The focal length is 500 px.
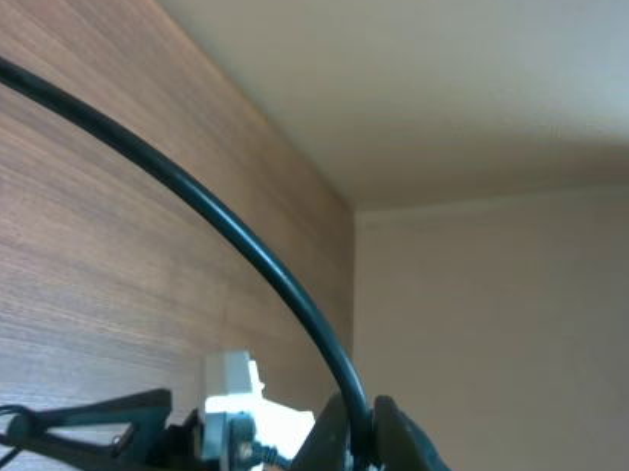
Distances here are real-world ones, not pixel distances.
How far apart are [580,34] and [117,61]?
55.1 centimetres

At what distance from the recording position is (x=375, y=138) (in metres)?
0.86

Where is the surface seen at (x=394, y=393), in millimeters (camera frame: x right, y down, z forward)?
(162, 321, 989)

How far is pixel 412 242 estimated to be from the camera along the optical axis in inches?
42.44

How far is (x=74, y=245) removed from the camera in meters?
0.46

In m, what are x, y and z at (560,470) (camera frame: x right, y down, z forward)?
(0.436, 0.417, 0.827)

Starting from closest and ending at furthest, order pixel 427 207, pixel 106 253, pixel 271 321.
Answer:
pixel 106 253, pixel 271 321, pixel 427 207

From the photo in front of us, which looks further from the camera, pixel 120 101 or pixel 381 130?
pixel 381 130

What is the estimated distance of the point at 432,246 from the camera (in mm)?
1057

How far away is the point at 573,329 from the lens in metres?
0.89

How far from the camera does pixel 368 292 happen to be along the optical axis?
108.2cm

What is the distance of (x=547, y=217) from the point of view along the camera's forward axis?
979 millimetres

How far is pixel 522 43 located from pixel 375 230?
0.57 metres

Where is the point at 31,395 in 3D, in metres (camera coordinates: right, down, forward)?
(-0.219, 0.125, 0.408)

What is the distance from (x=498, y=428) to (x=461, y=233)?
39.8cm

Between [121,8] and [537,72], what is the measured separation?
53.4 cm

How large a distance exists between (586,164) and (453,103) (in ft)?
1.16

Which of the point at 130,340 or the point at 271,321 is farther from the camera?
the point at 271,321

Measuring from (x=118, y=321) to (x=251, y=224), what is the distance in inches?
10.83

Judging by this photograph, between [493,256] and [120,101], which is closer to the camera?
[120,101]

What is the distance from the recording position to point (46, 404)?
41.8 cm

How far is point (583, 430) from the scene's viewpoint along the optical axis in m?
0.83

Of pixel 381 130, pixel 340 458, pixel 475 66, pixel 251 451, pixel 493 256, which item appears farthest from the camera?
pixel 493 256
